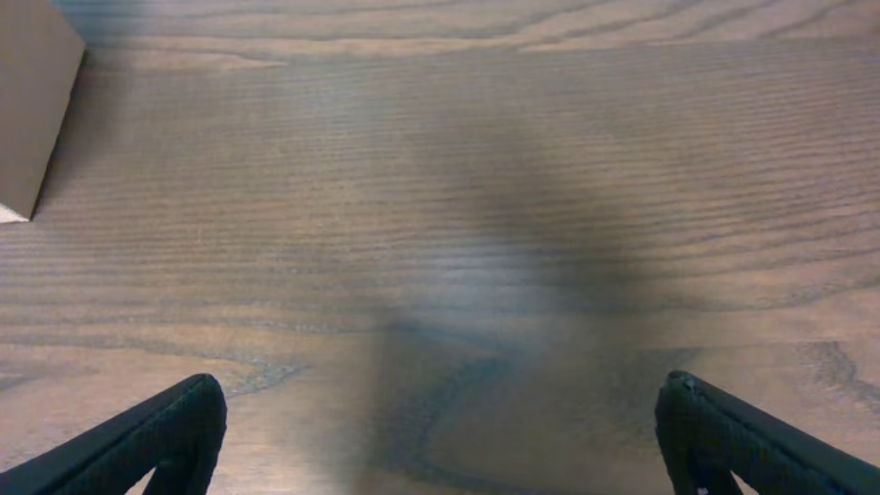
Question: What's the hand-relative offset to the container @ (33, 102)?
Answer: 8.3 in to the left, 1.7 in up, 6.5 in forward

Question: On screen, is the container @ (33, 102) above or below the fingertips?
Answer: above

